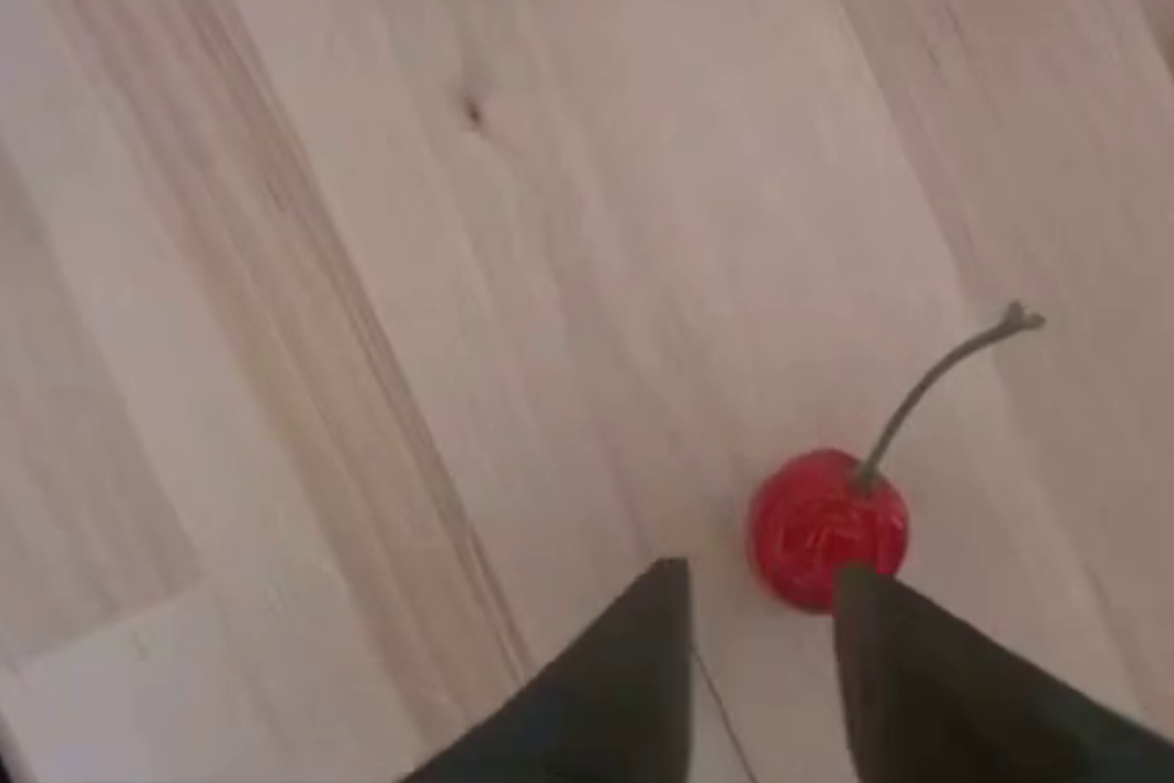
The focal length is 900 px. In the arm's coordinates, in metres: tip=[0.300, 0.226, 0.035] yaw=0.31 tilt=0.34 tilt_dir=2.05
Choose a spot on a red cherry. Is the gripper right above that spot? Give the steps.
Red cherry: at (825, 519)
Spot straight below the gripper: (774, 555)
Gap right in the image ~ 0.008 m
Gap up in the image ~ 0.006 m
Image right, in the arm's axes = (cos(yaw), sin(yaw)) = (cos(0.31), sin(0.31)) = (0.952, 0.305)
Image up, in the arm's axes = (-sin(yaw), cos(yaw)) = (-0.305, 0.952)
Move = gap right * image right + gap up * image up = 0.008 * (0.952, 0.305) + 0.006 * (-0.305, 0.952) = (0.006, 0.008) m
Target = tip + move = (0.300, 0.226) + (0.006, 0.008) = (0.306, 0.234) m
Distance to move = sqrt(0.006**2 + 0.008**2) = 0.010 m
Lined up (within 0.02 m)? 0.010 < 0.02, so yes
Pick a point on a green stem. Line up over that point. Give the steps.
Green stem: at (1021, 318)
Spot straight below the gripper: (774, 555)
Gap right in the image ~ 0.042 m
Gap up in the image ~ 0.040 m
Image right, in the arm's axes = (cos(yaw), sin(yaw)) = (cos(0.31), sin(0.31)) = (0.952, 0.305)
Image up, in the arm's axes = (-sin(yaw), cos(yaw)) = (-0.305, 0.952)
Move = gap right * image right + gap up * image up = 0.042 * (0.952, 0.305) + 0.040 * (-0.305, 0.952) = (0.028, 0.051) m
Target = tip + move = (0.300, 0.226) + (0.028, 0.051) = (0.328, 0.277) m
Distance to move = sqrt(0.028**2 + 0.051**2) = 0.058 m
Lined up before moving (within 0.02 m)? 0.058 >= 0.02, so no
